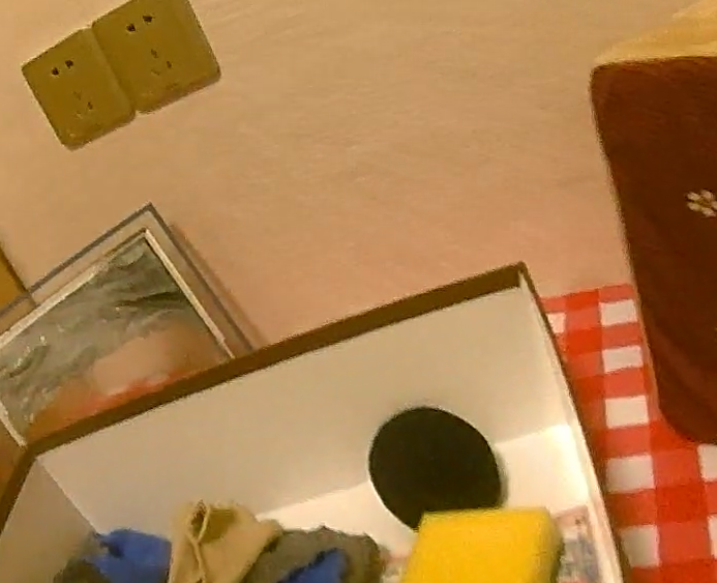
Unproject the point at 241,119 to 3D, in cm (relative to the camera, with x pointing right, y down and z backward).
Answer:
(-9.2, -13.9, -60.2)

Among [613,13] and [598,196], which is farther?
[598,196]

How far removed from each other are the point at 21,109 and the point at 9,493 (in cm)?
36.2

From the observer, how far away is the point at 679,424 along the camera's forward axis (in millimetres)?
408

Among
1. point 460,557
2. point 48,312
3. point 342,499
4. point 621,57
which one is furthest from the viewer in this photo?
point 48,312

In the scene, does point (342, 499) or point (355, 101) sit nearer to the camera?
point (342, 499)

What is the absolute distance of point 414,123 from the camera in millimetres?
569

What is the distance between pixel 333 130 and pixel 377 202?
67 millimetres

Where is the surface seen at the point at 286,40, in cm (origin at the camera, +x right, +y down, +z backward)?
(-5.5, -19.0, -56.0)

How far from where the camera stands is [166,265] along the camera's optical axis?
634 millimetres

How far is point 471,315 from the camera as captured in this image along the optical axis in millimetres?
431

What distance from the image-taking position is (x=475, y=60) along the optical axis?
0.531 m

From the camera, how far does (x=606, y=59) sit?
32.8 centimetres

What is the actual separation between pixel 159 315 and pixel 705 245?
0.436 meters

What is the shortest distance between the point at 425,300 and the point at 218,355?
0.877 feet

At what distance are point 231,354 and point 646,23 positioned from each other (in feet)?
1.361

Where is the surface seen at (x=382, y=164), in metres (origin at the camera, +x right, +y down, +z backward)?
(0.017, -0.099, -0.593)

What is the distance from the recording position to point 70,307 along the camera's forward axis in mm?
598

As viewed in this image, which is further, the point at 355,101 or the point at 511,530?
the point at 355,101

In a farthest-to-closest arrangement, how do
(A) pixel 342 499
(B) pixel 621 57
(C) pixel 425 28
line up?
(C) pixel 425 28 → (A) pixel 342 499 → (B) pixel 621 57

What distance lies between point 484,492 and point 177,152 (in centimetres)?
38.5

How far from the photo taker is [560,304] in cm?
58.2

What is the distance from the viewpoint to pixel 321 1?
0.538m
